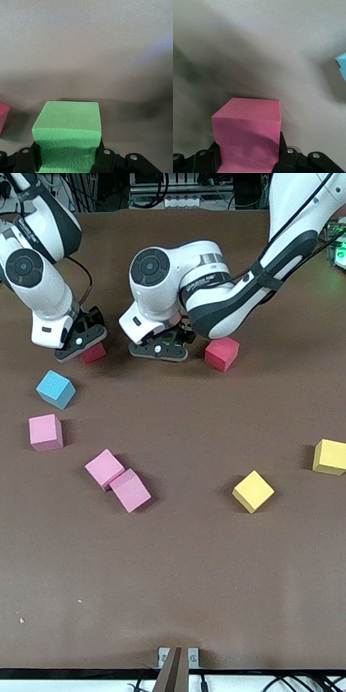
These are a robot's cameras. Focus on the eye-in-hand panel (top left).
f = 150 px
**Question:** Which one's further back, pixel (52, 65) or pixel (172, 137)? Answer in JSON.
**Answer:** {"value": "pixel (172, 137)"}

**Question:** Tell me which of pixel (101, 84) and the green block at (67, 124) is more distant from the lens. Answer in JSON.
**Answer:** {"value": "pixel (101, 84)"}

**Question:** Not the pixel distance, the real one: how far is the green block at (67, 124) from pixel (172, 137) (inches)? Answer in JSON.
**Answer:** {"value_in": 6.3}

**Question:** Estimate depth: pixel (132, 140). I need it in inches. Answer in JSON.
**Answer:** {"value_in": 8.1}

**Question:** Along the viewing direction, how far away is pixel (169, 71) (inches)? Answer in JSON.
**Answer:** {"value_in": 6.9}

**Question:** How far into the scene is pixel (71, 86), counting from the camera (inches)? Answer in JSON.
**Answer:** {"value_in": 7.1}

**Question:** From this vantage point, how far off is pixel (29, 104) (inches)? Answer in JSON.
**Answer:** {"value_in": 7.4}

